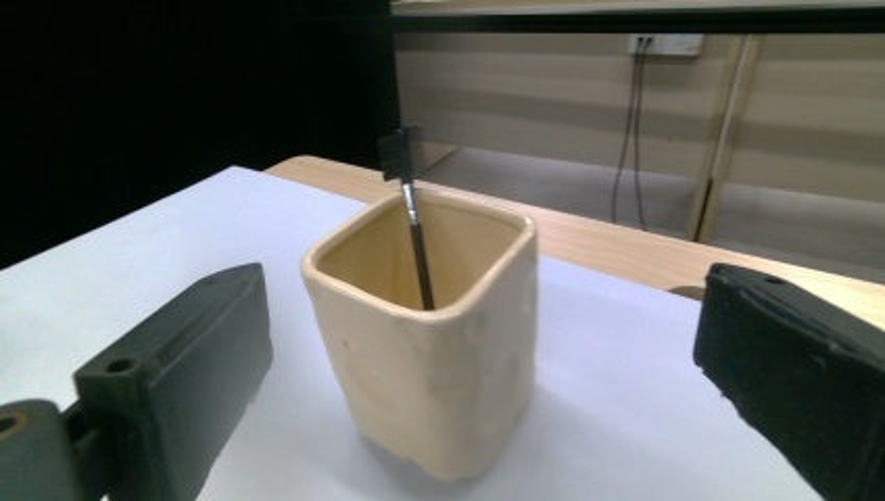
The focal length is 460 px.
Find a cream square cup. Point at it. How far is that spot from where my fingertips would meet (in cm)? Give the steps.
Where the fingertips would meet: pixel (477, 275), depth ≈ 11.2 cm
Cream square cup: pixel (435, 368), depth ≈ 16.1 cm
Ahead = object depth - fingertip depth = 16.1 - 11.2 = 4.9 cm
Right of the fingertips ≈ -1.1 cm
Down from the fingertips ≈ 3.6 cm
Distance = √(ahead² + right² + down²) = √(4.9² + (-1.1)² + 3.6²) = 6.2 cm
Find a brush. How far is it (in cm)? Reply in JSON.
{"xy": [395, 145], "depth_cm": 22.4}
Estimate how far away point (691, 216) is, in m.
1.372
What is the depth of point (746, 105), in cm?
114.9
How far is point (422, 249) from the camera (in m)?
0.226
